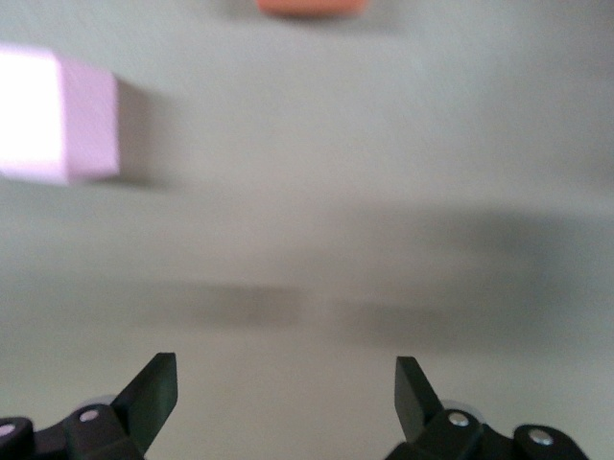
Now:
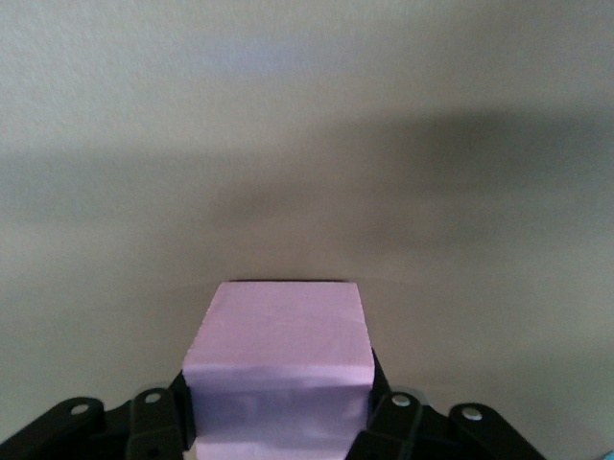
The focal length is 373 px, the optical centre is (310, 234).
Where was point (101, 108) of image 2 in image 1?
[273, 202]
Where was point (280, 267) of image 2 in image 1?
[349, 309]
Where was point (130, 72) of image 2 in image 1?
[296, 187]
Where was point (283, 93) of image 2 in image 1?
[376, 213]
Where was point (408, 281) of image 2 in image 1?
[423, 331]
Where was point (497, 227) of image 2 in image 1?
[480, 307]
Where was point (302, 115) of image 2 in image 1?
[383, 226]
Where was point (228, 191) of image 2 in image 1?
[331, 259]
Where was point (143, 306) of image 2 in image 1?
[257, 319]
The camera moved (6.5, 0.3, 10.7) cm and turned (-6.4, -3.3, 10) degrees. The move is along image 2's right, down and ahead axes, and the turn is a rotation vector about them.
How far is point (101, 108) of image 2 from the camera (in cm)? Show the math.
In image 1: (273, 202)
Lens distortion: small
Without the rotation = (273, 202) rotated by (6.4, 3.3, -10) degrees = (285, 165)
Disparity in x = 285 - 101 = 184 px
Pixels from centre = 285 - 310 = -25 px
Depth = (focal length · move right - pixels from centre · move ahead) / disparity = (373 · 6.5 - (-25) · 10.7) / 184 = (2424.5 - (-267.5)) / 184 = 2692 / 184 = 14.6 cm
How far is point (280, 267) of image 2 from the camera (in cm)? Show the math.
In image 1: (349, 309)
Lens distortion: small
Without the rotation = (349, 309) rotated by (6.4, 3.3, -10) degrees = (379, 257)
Disparity in x = 379 - 280 = 99 px
Pixels from centre = 379 - 310 = 69 px
Depth = (focal length · move right - pixels from centre · move ahead) / disparity = (373 · 6.5 - 69 · 10.7) / 99 = (2424.5 - 738.3) / 99 = 1686.2 / 99 = 17.0 cm
